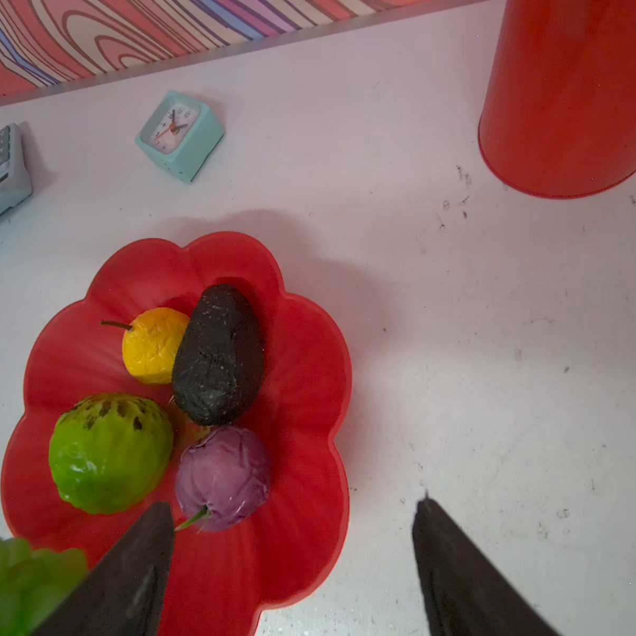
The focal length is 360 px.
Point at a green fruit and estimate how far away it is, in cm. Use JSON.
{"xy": [109, 453], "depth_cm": 21.1}
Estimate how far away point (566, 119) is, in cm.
18.6
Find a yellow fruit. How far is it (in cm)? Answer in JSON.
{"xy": [151, 341], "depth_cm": 24.1}
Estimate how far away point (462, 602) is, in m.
0.068
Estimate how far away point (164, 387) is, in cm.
28.7
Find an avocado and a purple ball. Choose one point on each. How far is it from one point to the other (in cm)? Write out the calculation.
Avocado: pixel (219, 361), depth: about 21.8 cm
Purple ball: pixel (222, 480), depth: about 20.0 cm
Gap across the image: about 6.1 cm
Depth gap = 21.8 - 20.0 = 1.8 cm
Total distance = sqrt(gap across the image^2 + depth gap^2) = sqrt(6.1^2 + 1.8^2) = 6.4 cm
